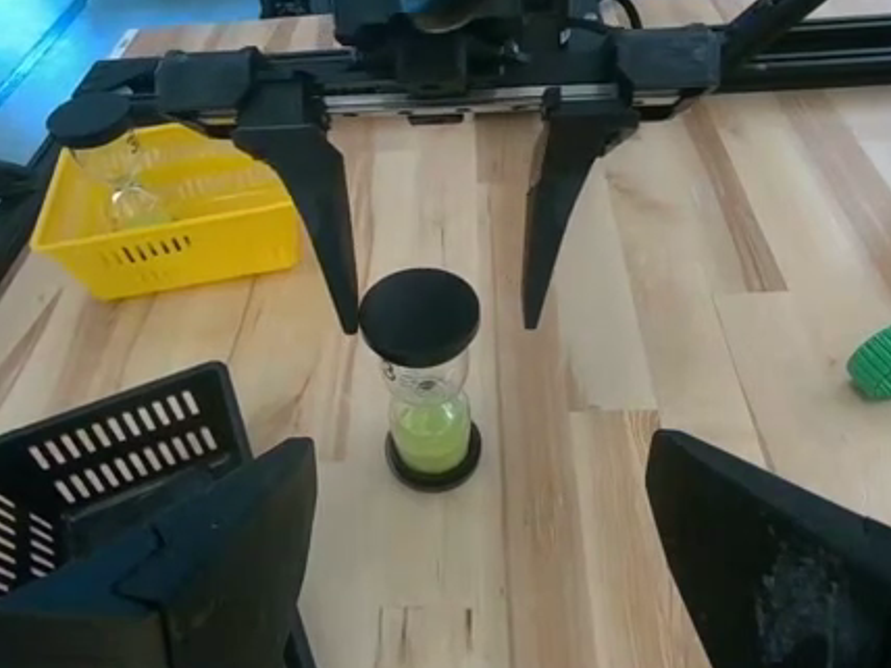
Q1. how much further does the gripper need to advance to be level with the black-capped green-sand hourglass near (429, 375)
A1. around 5.5in

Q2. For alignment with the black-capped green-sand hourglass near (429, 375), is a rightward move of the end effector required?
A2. no

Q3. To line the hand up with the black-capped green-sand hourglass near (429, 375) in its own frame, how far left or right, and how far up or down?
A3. left by 0.4in and down by 1.7in

